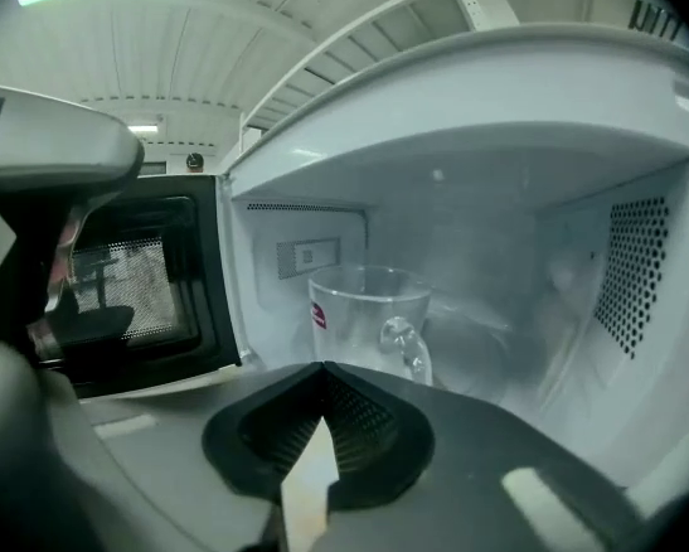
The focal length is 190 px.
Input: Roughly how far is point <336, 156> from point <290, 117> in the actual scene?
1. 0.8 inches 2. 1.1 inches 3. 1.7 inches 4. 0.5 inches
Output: 3.
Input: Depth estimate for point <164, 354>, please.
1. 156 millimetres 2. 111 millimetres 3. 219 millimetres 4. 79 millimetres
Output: 1.
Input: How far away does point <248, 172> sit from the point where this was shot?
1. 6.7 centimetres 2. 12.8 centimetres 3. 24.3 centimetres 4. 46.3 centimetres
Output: 2.
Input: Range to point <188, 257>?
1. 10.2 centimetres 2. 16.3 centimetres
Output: 2.
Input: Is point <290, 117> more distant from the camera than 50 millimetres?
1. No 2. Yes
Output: 2.
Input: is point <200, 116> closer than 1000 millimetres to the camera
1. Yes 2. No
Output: 2.
